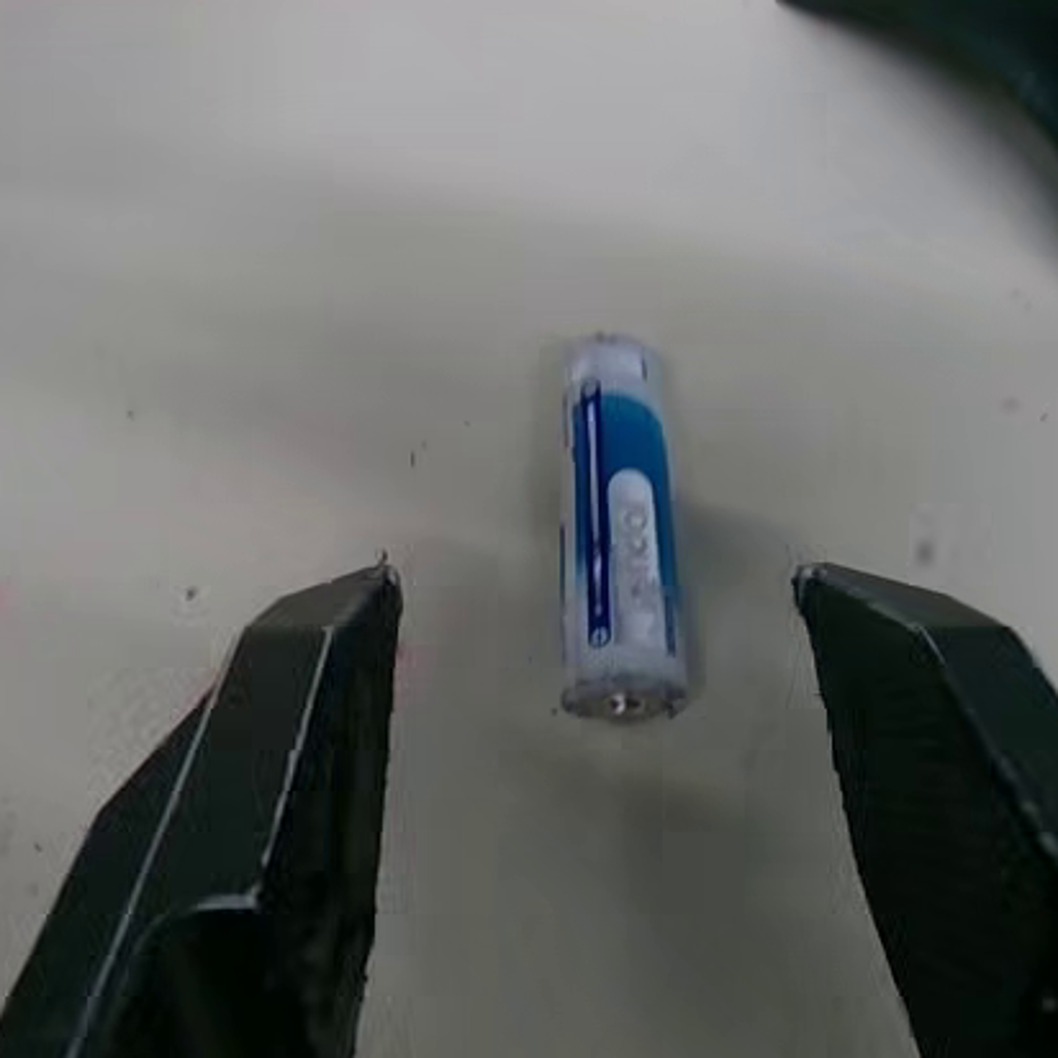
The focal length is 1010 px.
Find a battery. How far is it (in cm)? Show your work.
Position in the image: (620, 589)
Opposite edges: (562, 528), (675, 526)
Span in pixels = √((675 − 562)² + (528 − 526)²) = 113 px
Physical span ≈ 1.3 cm
Distance = focal length × physical span / span in pixels = 1010 × 1.3 / 113 = 11.6 cm
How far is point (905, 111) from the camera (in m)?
0.163
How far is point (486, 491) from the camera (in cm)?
13.0
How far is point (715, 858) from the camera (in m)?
0.101
